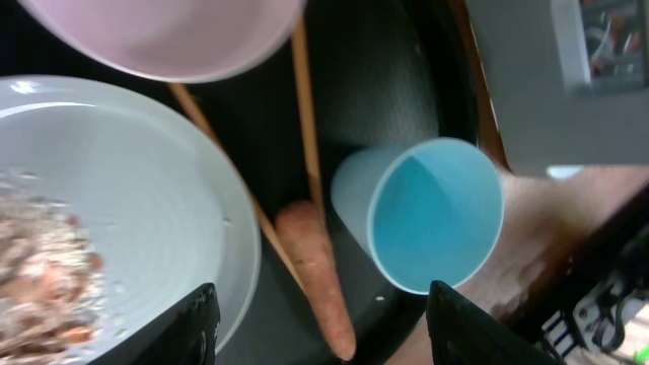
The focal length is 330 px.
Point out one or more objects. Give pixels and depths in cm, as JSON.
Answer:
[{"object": "light-blue cup", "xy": [436, 212], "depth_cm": 20.0}, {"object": "pale plate", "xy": [133, 193], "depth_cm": 19.0}, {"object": "orange carrot", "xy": [319, 274], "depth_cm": 20.7}, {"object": "white bowl", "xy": [162, 37], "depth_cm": 17.9}, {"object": "wooden stick", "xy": [303, 101], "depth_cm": 21.0}]

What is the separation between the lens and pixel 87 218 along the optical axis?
0.184m

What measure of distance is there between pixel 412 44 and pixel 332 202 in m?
0.124

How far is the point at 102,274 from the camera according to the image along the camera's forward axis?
0.190m

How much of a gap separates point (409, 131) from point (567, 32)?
0.359 ft

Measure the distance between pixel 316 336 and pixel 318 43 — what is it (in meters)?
0.207

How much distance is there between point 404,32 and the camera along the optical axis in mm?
227

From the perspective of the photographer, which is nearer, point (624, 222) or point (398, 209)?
point (398, 209)

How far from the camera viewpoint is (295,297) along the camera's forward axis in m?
0.235

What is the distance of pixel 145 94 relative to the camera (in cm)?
18.5

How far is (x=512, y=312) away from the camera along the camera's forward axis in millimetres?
313

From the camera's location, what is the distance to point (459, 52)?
0.227 meters

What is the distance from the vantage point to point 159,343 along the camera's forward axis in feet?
0.207

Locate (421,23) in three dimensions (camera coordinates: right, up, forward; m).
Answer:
(0.066, 0.111, 0.227)

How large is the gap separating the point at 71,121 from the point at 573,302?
0.410 m

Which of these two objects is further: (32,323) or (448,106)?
(448,106)

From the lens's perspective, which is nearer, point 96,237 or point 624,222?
point 96,237

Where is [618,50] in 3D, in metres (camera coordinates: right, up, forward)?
(0.163, 0.074, 0.182)
